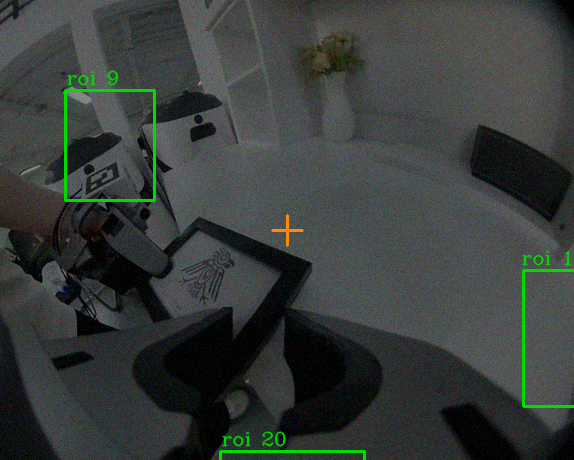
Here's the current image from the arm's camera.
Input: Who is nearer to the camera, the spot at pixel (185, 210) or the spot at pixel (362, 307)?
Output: The spot at pixel (362, 307)
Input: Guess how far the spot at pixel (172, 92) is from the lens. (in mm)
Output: 2742 mm
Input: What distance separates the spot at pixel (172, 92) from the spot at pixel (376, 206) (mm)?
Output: 5081 mm
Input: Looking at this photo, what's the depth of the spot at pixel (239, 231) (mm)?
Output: 202 mm
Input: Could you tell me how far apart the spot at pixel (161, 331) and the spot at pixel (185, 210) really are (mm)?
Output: 250 mm
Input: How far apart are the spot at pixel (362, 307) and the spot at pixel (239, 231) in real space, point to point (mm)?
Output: 156 mm
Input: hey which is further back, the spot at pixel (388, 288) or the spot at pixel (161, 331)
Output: The spot at pixel (388, 288)
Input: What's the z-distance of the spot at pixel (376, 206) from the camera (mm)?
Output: 214 mm
